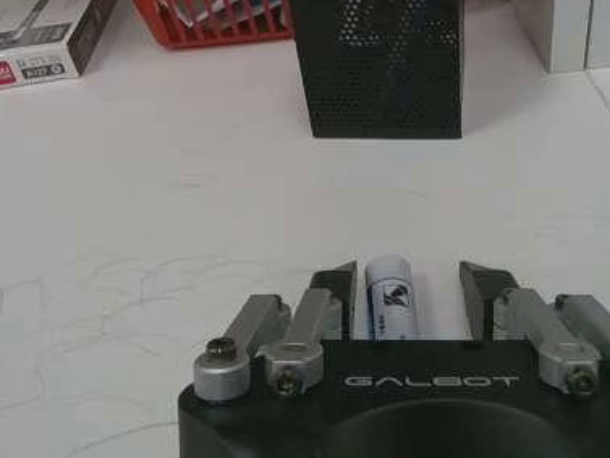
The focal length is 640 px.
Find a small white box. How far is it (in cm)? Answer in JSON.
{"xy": [52, 25], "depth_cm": 39.1}
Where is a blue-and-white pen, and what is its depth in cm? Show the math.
Pixel: (389, 293)
Opposite edges: (368, 299), (413, 296)
Span in pixels = sqrt((413 - 368)^2 + (299 - 296)^2) = 45 px
True span: about 1.5 cm
Depth = focal length * true span / span in pixels = 640 * 1.5 / 45 = 21.3 cm
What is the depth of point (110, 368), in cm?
21.3
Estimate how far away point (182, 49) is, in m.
0.40
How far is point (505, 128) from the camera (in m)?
0.30
